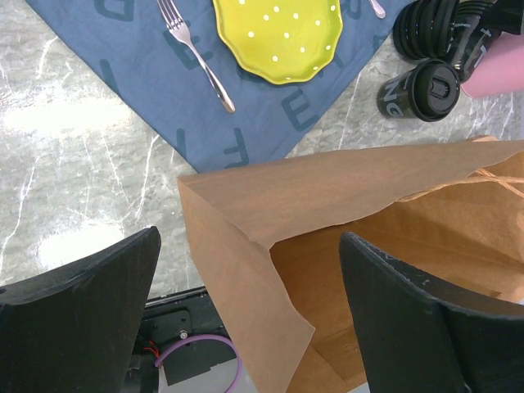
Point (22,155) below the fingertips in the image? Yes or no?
No.

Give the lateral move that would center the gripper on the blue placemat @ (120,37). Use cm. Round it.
Left 17 cm.

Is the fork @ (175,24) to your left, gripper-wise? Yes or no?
Yes.

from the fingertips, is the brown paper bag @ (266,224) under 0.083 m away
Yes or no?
Yes.

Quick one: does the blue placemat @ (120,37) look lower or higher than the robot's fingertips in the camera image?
Higher.

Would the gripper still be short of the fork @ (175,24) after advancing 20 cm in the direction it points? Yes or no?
Yes.

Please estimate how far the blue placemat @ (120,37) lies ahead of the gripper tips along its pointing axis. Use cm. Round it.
32 cm.

